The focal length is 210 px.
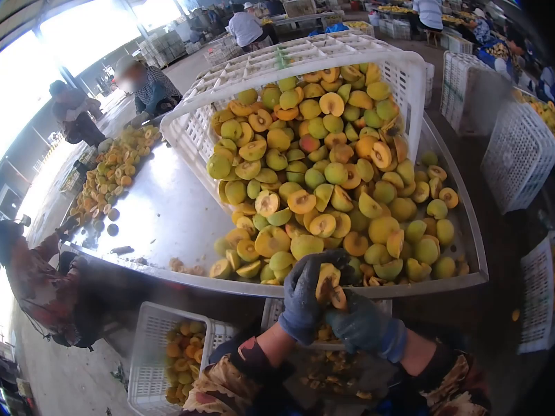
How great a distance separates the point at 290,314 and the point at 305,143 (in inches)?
16.20

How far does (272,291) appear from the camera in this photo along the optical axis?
1.365ft

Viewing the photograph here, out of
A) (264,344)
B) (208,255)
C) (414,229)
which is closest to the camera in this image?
(264,344)

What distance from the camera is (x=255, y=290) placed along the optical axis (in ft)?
1.395

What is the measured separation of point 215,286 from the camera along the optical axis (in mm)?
458

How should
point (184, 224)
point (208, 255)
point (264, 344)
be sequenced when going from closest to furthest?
point (264, 344), point (208, 255), point (184, 224)

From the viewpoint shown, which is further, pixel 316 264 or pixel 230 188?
pixel 230 188

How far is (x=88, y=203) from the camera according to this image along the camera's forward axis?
95.3 cm

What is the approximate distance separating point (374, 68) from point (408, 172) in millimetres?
272

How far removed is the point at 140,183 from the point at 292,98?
0.869 m

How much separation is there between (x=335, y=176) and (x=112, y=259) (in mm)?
793

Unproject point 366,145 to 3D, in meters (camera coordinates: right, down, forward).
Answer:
(0.223, -0.152, 0.484)

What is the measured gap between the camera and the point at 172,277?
0.490 meters

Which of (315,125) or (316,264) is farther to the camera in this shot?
(315,125)

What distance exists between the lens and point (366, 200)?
0.427 metres

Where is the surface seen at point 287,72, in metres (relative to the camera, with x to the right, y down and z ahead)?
(0.021, -0.216, 0.293)

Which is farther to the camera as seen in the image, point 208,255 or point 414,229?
point 208,255

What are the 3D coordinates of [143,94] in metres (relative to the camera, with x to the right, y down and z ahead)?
(-1.149, -1.000, 1.401)

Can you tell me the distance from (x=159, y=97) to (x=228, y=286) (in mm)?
1564

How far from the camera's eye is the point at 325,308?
0.306m

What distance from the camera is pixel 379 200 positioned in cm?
46.6

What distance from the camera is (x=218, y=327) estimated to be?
65.9 centimetres

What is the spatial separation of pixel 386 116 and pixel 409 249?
0.307m
